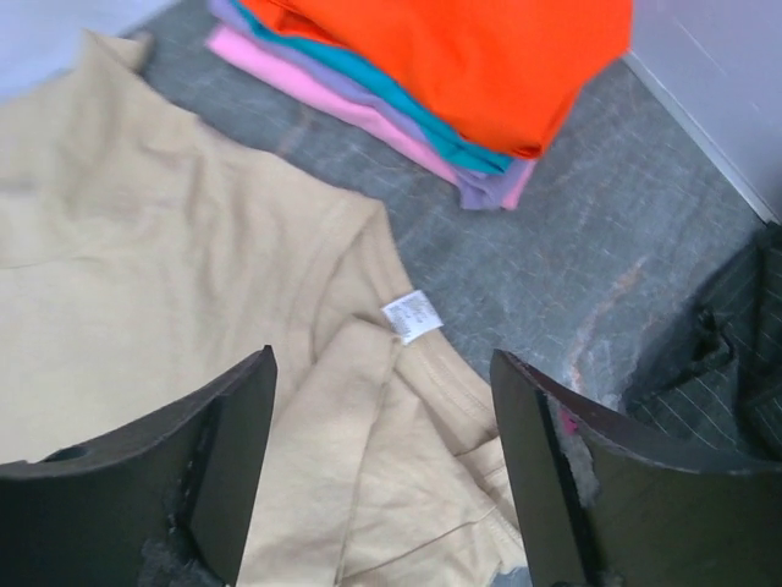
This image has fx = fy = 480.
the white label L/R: right
